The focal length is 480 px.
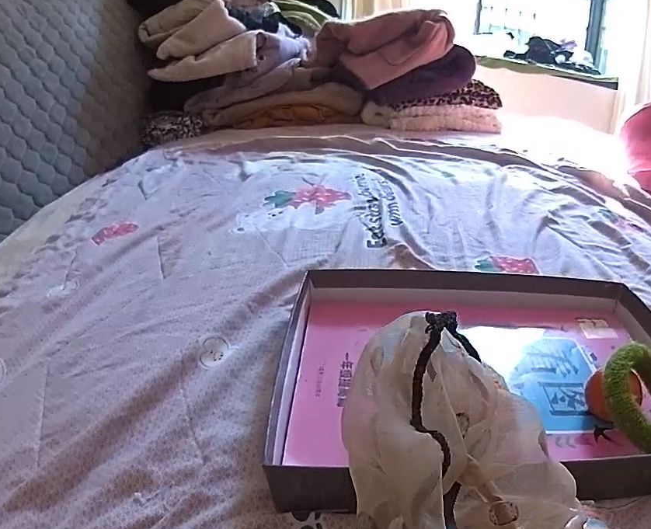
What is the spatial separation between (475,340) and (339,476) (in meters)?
0.190

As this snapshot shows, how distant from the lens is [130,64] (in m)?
1.209

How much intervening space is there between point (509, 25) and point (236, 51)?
8.894 ft

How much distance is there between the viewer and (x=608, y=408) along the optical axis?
0.246 m

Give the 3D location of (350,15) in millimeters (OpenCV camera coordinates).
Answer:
(77, -1447, 2493)

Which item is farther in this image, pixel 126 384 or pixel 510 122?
pixel 510 122

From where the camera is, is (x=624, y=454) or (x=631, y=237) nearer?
(x=624, y=454)

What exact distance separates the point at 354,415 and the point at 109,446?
0.815ft

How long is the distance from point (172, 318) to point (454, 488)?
1.148ft

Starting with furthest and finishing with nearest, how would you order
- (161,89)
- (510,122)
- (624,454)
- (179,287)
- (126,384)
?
(510,122) > (161,89) > (179,287) > (126,384) > (624,454)

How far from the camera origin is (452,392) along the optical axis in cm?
11.1

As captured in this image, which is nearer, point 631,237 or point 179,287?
point 179,287

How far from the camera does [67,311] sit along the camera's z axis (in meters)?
0.435

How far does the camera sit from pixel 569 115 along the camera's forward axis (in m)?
2.718

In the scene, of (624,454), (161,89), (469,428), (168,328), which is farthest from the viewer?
(161,89)

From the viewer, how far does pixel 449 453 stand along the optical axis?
0.329 ft

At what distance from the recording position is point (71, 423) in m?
0.294

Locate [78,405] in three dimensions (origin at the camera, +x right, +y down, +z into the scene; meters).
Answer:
(-0.188, 0.090, 0.313)

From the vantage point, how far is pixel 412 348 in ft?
0.334

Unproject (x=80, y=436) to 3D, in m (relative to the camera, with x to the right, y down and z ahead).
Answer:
(-0.170, 0.102, 0.278)

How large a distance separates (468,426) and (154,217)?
0.608 metres

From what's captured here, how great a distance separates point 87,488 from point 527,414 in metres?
0.258

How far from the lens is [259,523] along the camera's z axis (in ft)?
0.736
